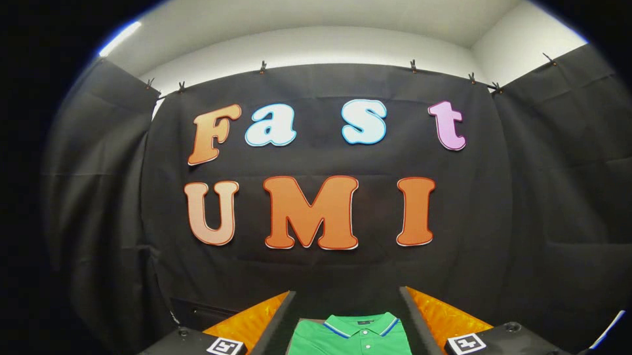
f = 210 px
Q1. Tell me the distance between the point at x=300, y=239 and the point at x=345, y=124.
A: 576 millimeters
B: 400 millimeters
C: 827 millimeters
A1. A: 576 millimeters

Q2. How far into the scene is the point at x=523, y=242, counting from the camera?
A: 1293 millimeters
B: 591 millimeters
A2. B: 591 millimeters

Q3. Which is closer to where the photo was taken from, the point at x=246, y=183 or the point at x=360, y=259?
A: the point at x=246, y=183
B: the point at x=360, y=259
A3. B: the point at x=360, y=259

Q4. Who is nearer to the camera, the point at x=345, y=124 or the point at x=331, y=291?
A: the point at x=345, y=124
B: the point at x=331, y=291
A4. B: the point at x=331, y=291

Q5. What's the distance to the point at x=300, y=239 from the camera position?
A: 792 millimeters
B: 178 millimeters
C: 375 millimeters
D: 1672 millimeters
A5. A: 792 millimeters

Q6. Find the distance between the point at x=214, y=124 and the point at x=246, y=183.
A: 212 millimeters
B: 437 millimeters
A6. B: 437 millimeters

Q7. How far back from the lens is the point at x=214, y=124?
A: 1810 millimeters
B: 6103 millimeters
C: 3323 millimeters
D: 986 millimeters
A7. D: 986 millimeters

